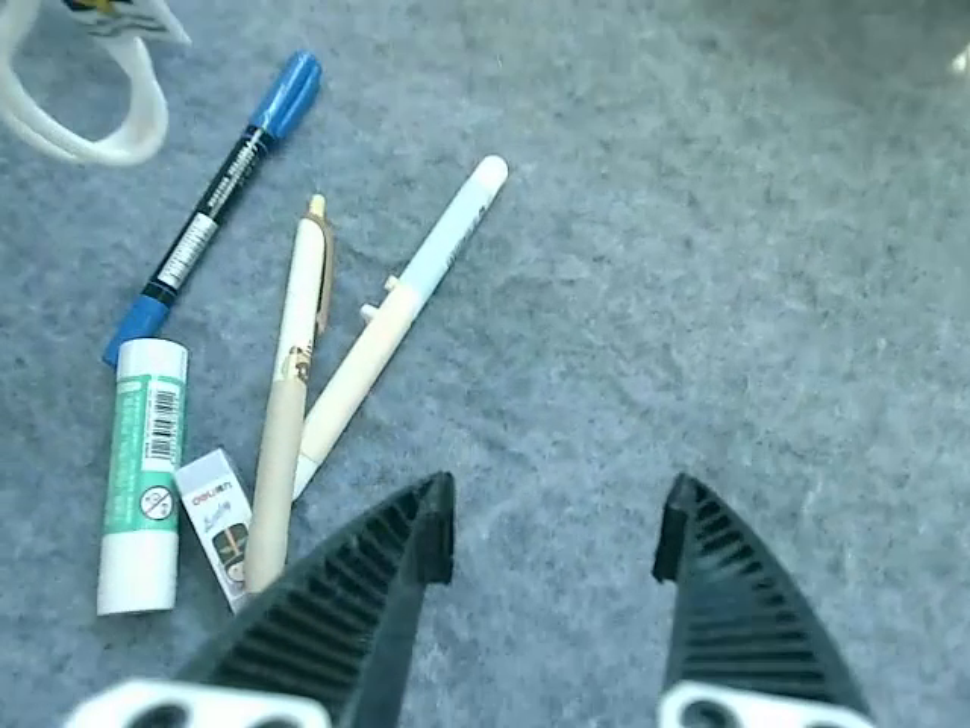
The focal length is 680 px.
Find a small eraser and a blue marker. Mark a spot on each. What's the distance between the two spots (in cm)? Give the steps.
Small eraser: at (212, 508), depth ≈ 19.9 cm
Blue marker: at (222, 197), depth ≈ 24.1 cm
Offset in the image plane ≈ 10.2 cm
Depth offset = 24.1 − 19.9 = 4.2 cm
Straight-line distance = √(offset in the image plane² + depth offset²) = √(10.2² + 4.2²) = 11.0 cm
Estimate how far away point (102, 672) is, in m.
0.194
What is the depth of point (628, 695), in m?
0.192
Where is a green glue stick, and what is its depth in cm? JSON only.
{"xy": [138, 469], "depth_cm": 19.8}
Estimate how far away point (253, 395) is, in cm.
22.4
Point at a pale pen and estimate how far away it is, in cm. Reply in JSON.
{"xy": [408, 288], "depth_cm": 23.0}
